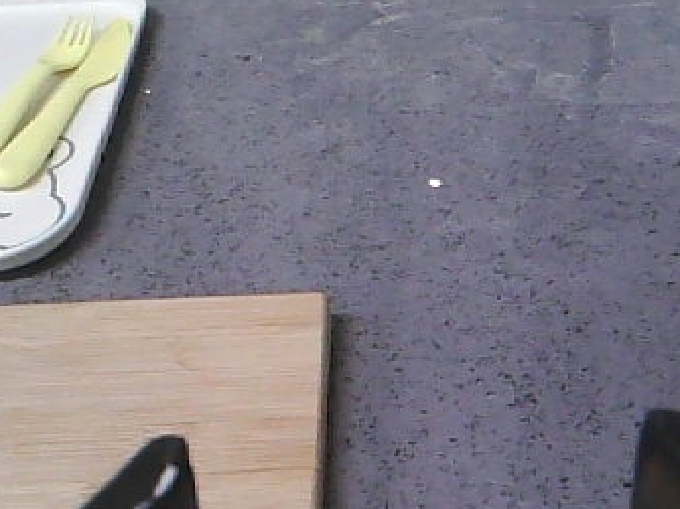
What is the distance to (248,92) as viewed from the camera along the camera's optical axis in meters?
0.548

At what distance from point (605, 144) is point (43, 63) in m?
0.310

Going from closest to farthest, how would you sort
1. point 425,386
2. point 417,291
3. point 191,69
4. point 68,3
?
point 425,386, point 417,291, point 191,69, point 68,3

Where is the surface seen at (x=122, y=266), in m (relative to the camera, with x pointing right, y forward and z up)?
(-0.093, 0.439, -0.005)

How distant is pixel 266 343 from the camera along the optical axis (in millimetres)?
370

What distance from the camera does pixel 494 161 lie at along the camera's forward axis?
481 millimetres

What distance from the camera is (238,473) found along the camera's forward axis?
325 mm

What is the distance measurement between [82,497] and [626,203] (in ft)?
0.863

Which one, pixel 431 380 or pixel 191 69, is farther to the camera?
pixel 191 69

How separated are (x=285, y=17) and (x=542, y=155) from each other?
21.4 cm

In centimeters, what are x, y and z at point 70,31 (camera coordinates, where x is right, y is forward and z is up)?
(-15.7, 59.5, 13.1)

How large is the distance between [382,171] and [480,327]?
0.117 metres

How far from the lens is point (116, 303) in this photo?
39.3 cm

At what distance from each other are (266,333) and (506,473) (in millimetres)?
101

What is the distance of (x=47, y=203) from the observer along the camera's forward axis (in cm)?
47.2

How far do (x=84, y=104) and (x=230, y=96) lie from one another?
0.250 ft

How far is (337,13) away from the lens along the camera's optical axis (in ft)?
2.020

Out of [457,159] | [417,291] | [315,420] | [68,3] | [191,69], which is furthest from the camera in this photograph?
[68,3]

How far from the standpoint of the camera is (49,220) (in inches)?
18.19

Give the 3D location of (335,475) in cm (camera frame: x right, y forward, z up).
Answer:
(-0.1, 34.2, -7.5)

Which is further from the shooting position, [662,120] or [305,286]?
[662,120]

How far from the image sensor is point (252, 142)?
1.672ft

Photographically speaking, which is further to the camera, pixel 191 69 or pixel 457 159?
pixel 191 69
